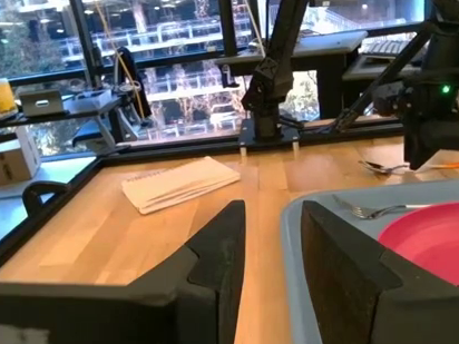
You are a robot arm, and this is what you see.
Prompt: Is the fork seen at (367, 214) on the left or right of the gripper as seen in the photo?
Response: right

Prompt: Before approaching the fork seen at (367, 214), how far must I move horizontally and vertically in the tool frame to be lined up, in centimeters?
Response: right 16.1, then down 18.7

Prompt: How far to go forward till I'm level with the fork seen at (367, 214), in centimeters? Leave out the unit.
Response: 32.9

